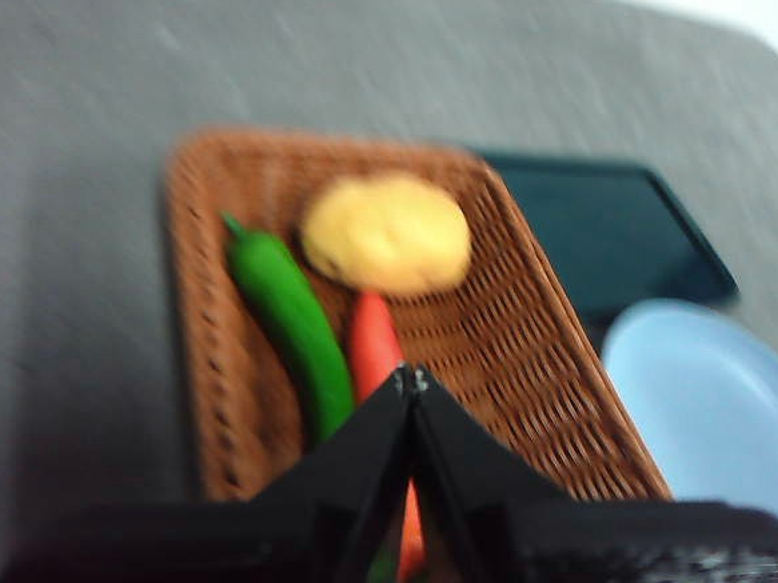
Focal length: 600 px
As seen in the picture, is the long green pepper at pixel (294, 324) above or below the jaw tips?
In the picture, the long green pepper at pixel (294, 324) is above the jaw tips.
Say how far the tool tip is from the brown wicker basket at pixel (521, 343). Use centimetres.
Looks like 21.3cm.
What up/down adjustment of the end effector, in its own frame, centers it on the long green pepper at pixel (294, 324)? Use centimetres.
Shift 5.3cm down.
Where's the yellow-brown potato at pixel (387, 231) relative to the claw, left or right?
Left for the yellow-brown potato at pixel (387, 231).
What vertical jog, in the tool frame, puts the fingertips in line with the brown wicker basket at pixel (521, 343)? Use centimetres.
Move 8.4cm down.
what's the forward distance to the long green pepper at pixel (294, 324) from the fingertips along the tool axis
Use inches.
5.7in ahead.
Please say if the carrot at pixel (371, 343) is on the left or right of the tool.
From what I can see, left.
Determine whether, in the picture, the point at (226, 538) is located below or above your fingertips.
In the picture, the point at (226, 538) is below the fingertips.
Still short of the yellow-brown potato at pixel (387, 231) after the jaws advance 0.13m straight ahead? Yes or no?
Yes.
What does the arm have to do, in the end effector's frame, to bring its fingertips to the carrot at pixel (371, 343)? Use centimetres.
You'd move 2.0cm left, 6.8cm down and 15.6cm forward.
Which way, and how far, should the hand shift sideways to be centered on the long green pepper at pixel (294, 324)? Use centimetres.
I'd say 5.4cm left.
